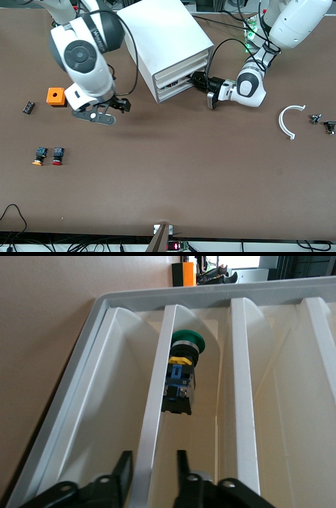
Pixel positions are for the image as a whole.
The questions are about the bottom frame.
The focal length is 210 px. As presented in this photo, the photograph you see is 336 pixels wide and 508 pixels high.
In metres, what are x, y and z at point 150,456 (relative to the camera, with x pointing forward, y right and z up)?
(0.143, -0.012, -0.052)

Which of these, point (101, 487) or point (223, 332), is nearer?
point (101, 487)

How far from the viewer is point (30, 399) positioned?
152 mm

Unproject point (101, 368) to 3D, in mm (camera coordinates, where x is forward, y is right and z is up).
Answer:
(202, -65, 13)

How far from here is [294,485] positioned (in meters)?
0.20

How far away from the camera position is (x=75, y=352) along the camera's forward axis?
0.652 feet

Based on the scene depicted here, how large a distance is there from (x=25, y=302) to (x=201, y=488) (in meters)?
0.17

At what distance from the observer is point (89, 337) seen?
0.681 feet

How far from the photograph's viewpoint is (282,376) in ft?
0.78

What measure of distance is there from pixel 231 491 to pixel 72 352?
177mm

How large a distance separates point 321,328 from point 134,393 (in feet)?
0.69

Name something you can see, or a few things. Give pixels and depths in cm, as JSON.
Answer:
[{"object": "green-capped button", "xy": [180, 376], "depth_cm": 18.1}]

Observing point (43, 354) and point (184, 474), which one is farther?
point (43, 354)

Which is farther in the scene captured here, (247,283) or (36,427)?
(247,283)

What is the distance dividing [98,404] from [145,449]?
0.08 metres

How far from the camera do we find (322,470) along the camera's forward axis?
0.525 feet

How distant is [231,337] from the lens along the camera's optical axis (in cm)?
19.0

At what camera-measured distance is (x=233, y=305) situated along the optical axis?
20.0cm
